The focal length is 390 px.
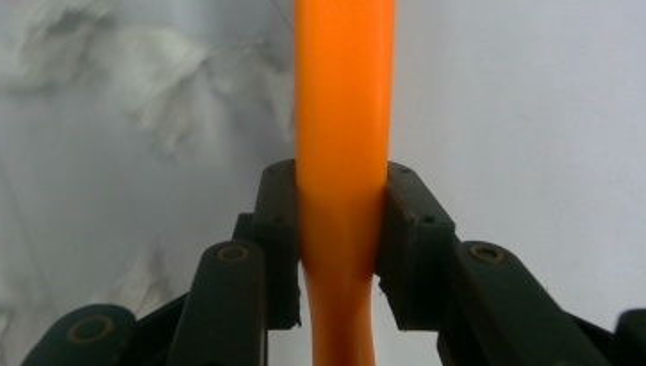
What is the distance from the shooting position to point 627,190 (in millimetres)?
198

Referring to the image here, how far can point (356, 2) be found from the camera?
0.078 metres

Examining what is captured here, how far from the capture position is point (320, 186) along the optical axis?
0.089 meters

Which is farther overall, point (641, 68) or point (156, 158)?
point (641, 68)

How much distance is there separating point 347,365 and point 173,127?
0.101 m

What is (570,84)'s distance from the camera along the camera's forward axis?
186 mm

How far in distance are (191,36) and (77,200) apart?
0.074 m

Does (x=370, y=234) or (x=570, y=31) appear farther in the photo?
(x=570, y=31)

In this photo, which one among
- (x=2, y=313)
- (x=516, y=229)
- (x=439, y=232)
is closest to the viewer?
(x=439, y=232)

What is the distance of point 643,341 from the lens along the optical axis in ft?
0.189

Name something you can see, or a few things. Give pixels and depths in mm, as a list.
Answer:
- orange brush handle (339, 91): 83 mm

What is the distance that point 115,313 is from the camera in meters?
0.059

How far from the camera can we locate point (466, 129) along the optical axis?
174 millimetres

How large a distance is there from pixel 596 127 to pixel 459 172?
0.076 meters

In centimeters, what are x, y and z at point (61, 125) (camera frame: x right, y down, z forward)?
(-9.5, -2.1, 13.4)

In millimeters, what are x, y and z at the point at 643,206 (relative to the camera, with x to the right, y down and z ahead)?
(159, 11, 201)

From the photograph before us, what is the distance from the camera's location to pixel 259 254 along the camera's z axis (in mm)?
72

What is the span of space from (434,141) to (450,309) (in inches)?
4.15
